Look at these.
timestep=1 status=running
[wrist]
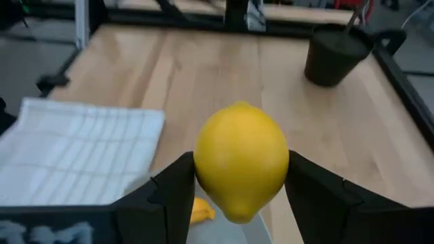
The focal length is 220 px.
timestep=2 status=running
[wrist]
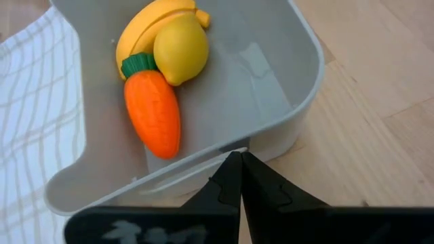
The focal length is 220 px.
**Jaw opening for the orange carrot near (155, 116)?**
35 millimetres

